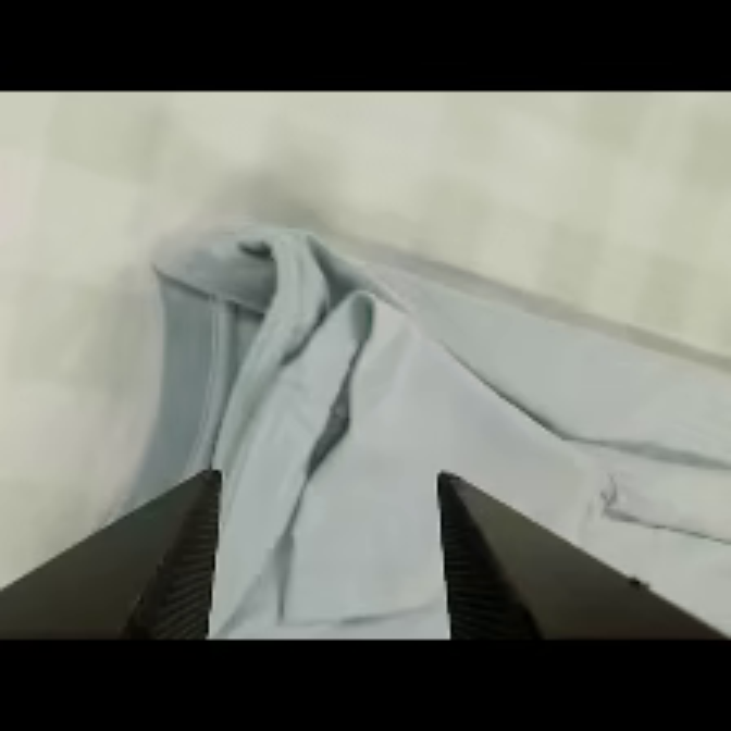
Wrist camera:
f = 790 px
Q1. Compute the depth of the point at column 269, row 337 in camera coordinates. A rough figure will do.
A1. 12 inches

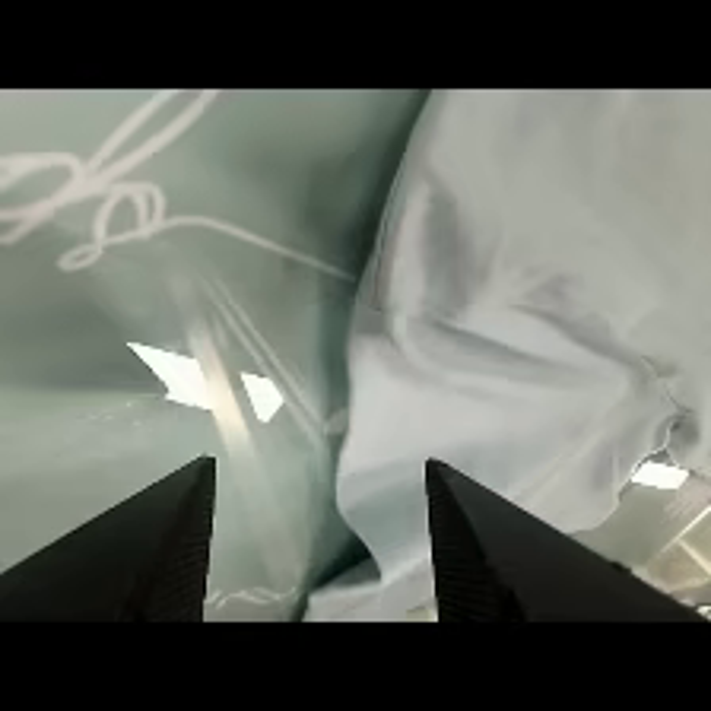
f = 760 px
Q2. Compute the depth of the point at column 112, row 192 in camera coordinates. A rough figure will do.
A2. 6 inches

